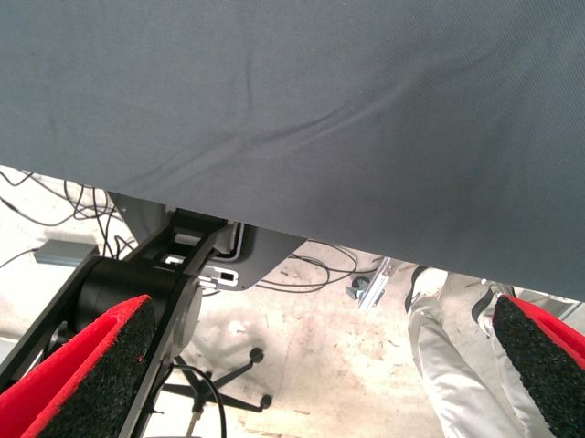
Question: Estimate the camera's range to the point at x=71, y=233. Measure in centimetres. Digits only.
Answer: 130.4

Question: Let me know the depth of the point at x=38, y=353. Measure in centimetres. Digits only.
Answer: 40.1

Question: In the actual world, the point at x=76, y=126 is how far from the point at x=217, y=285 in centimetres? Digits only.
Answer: 86.2

